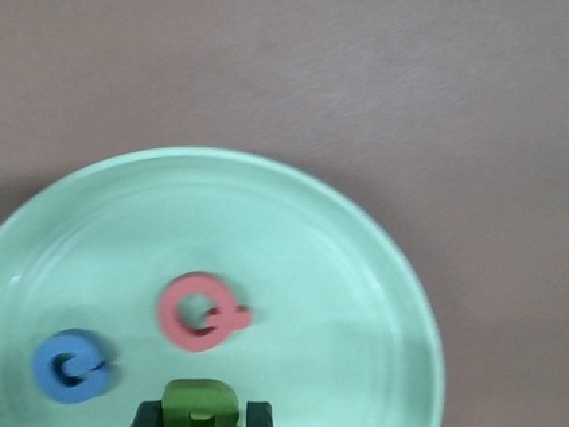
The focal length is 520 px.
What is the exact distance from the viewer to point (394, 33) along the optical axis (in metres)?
0.212

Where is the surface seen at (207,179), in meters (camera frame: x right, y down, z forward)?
(-0.030, -0.013, 0.204)

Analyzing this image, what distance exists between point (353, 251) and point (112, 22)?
131mm

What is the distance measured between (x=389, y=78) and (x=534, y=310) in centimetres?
11.8

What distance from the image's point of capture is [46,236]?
19.8 centimetres

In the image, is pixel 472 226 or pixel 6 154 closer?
pixel 6 154

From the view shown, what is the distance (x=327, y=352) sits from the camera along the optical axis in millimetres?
222

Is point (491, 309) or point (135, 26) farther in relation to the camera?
point (491, 309)

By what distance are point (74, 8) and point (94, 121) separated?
0.143 ft

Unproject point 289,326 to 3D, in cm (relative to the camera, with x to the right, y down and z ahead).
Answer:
(0.2, 4.8, 22.0)

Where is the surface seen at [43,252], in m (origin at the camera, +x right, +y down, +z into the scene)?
(-0.097, 0.016, 0.202)

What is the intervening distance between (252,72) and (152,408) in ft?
0.431

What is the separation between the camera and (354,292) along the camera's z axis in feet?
0.713

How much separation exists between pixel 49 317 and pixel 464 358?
0.594 ft

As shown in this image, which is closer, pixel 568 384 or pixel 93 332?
pixel 93 332

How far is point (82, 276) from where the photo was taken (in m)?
0.210

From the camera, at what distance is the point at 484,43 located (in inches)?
8.48

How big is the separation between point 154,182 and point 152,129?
0.023m

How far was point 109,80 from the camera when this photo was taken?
8.05 inches

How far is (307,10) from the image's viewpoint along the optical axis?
0.208 meters

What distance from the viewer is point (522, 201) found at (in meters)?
0.225
